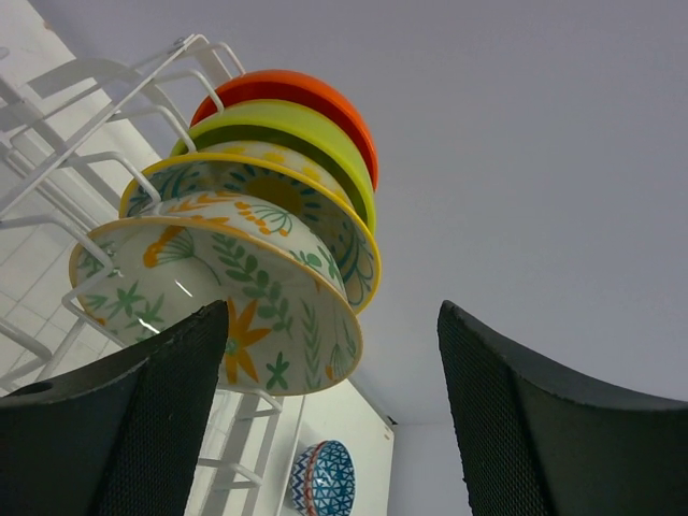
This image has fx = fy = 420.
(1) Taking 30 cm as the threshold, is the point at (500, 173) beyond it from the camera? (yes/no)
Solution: yes
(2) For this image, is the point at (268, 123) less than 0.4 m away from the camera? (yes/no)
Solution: yes
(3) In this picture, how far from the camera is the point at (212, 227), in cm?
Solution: 13.4 cm
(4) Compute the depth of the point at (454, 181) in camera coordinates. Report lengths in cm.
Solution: 49.6 cm
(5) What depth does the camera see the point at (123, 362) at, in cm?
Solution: 8.9 cm
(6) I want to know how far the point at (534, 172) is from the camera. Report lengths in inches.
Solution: 18.5 in
